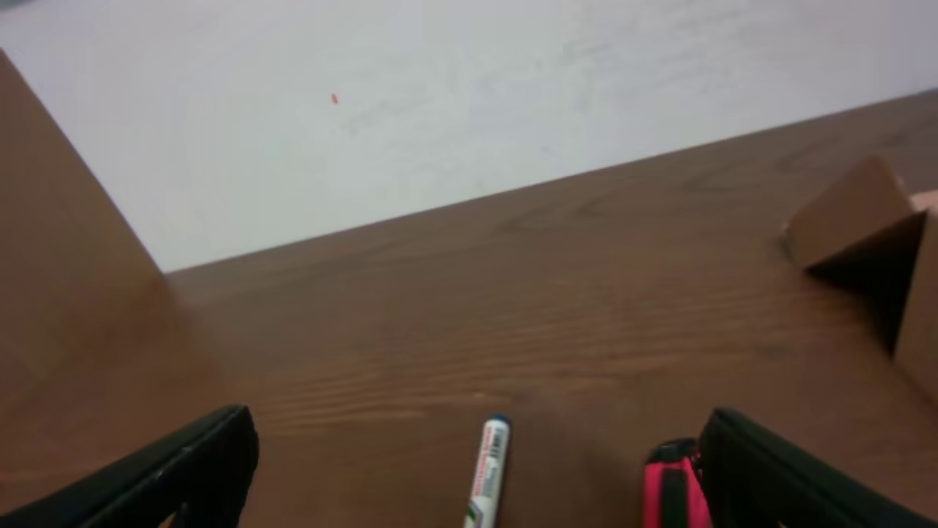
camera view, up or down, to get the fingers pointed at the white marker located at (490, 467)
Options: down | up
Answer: down
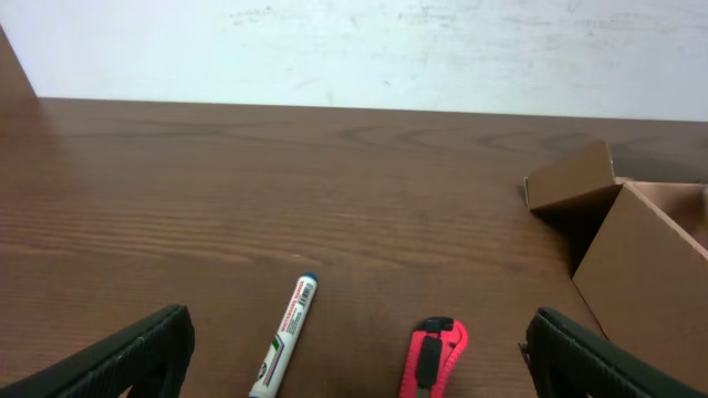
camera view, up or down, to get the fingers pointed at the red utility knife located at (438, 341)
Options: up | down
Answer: down
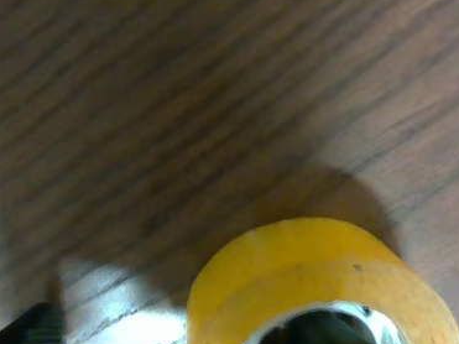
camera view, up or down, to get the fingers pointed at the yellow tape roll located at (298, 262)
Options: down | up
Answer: up
